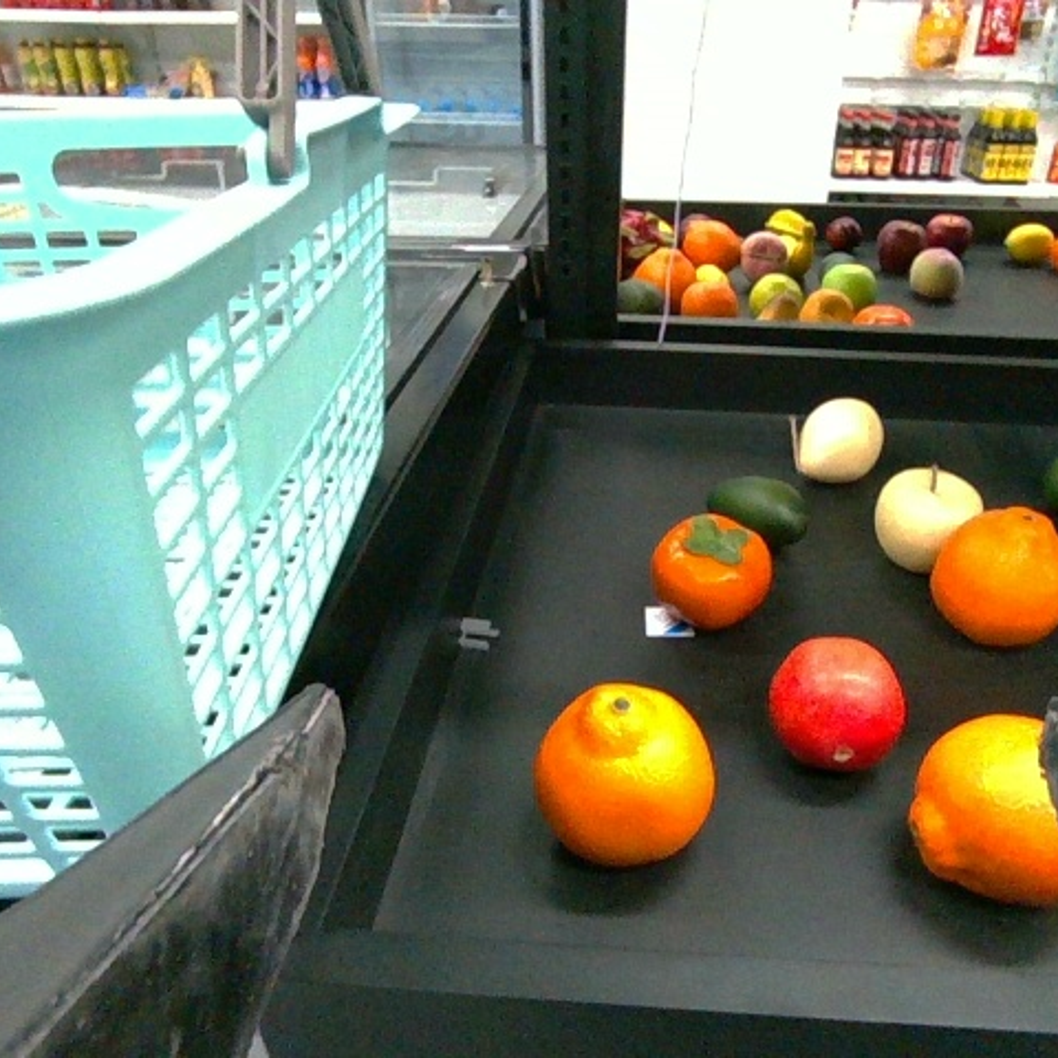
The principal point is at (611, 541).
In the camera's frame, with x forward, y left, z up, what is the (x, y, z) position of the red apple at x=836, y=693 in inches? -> [20.4, -5.2, -3.6]
